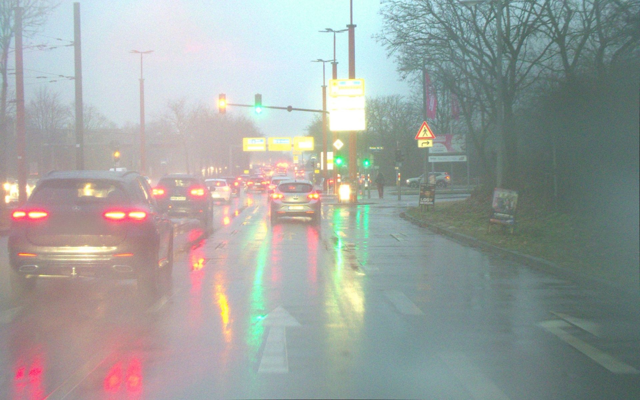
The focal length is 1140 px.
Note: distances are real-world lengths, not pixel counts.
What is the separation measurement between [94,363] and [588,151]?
2851 cm

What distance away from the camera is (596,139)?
38899 mm

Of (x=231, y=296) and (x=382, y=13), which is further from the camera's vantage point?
(x=382, y=13)

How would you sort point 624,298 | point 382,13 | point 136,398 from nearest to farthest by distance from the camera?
point 136,398 < point 624,298 < point 382,13

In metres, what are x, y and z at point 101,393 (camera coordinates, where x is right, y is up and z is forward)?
(-2.58, -2.34, 13.60)

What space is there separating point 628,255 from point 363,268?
145ft

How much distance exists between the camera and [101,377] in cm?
1357

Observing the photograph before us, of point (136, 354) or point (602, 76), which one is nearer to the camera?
point (136, 354)

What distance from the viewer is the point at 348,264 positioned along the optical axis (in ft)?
215

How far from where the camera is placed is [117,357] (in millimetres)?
13608

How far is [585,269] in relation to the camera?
18.3m

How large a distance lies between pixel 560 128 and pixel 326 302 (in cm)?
3201

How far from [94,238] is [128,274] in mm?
590

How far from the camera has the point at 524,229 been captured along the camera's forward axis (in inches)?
1216

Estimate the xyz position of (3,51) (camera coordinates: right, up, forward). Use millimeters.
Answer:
(-9274, 4237, 33667)

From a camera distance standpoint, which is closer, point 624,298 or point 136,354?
point 136,354

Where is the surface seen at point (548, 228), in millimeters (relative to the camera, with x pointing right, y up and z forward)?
(6156, -876, 30518)

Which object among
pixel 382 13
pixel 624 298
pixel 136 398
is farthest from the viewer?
pixel 382 13

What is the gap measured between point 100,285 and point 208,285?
4.20 feet

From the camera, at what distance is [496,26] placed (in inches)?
1719

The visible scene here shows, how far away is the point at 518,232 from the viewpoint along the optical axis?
95.3 feet

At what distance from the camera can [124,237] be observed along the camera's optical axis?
45.0 ft

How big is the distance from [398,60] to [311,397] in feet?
64.4
